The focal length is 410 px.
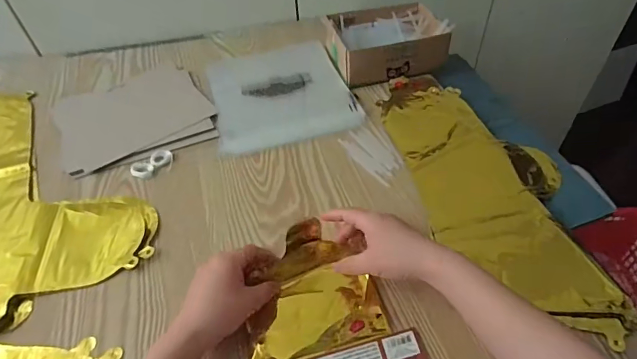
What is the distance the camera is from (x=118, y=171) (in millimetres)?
570

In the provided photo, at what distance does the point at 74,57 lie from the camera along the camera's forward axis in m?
0.75

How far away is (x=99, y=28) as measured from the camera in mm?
772

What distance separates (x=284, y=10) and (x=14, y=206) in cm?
55.9

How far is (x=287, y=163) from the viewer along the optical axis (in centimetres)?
56.8

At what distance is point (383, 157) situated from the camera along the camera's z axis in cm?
56.2

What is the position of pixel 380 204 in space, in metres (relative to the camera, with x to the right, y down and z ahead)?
(0.079, 0.030, 0.515)

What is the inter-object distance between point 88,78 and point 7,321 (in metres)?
0.41

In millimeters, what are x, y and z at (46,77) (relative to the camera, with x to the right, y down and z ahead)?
(-445, -171, 718)

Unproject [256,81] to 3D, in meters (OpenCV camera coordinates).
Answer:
(-0.099, -0.162, 0.684)

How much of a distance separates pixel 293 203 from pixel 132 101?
12.60 inches

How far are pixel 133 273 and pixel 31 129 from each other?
321 millimetres

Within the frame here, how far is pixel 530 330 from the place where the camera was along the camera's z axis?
308 millimetres

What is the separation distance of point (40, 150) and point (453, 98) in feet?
1.98

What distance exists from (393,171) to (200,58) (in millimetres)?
412

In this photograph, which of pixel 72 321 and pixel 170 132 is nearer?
pixel 72 321

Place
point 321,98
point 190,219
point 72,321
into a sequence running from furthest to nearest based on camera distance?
point 321,98, point 190,219, point 72,321

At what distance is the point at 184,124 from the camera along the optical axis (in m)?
0.62

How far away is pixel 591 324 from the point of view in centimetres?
39.6

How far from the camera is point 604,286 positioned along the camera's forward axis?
1.350ft

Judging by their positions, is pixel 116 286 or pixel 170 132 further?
pixel 170 132

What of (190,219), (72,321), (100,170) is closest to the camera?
(72,321)

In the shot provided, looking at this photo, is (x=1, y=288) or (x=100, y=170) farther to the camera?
(x=100, y=170)
